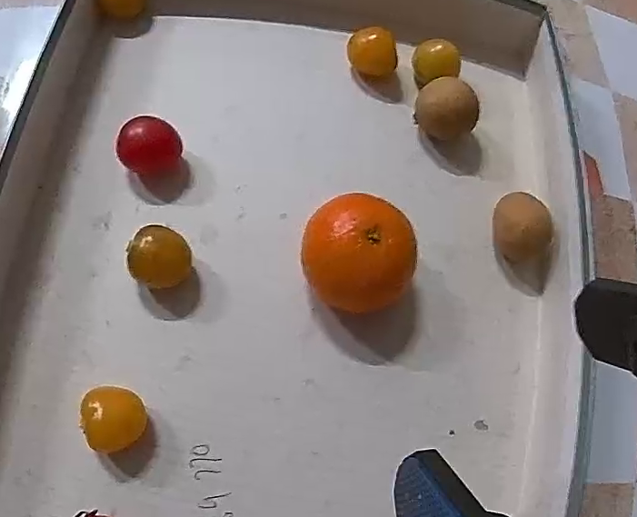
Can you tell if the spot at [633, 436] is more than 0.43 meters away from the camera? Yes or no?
No.

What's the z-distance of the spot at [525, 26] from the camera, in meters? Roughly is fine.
About 0.24 meters.

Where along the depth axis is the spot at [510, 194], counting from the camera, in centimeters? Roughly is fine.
About 21 centimeters.

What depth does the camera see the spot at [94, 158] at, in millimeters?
About 206 millimeters.

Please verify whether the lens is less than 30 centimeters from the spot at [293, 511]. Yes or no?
Yes.

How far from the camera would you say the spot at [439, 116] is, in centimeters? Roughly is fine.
About 21 centimeters.

